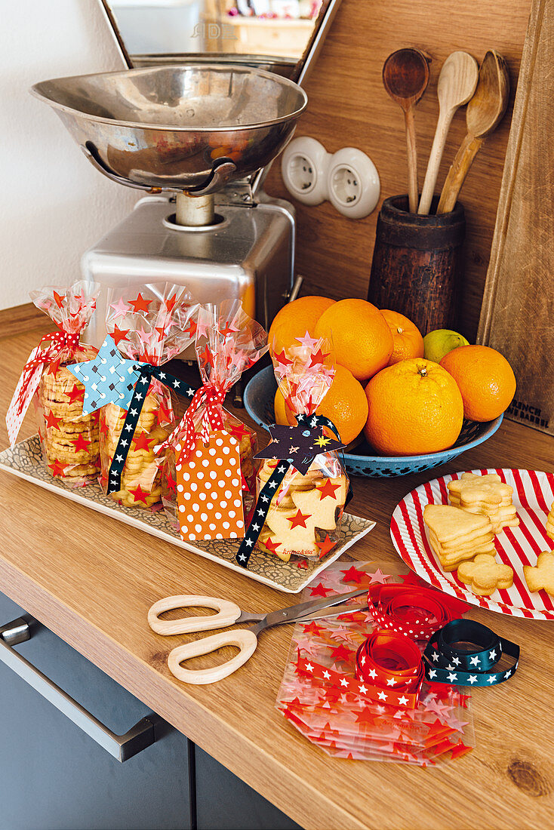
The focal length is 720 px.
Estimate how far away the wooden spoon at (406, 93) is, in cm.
91.6
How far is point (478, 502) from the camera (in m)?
0.695
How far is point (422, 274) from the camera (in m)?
0.898
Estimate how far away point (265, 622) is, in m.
0.573
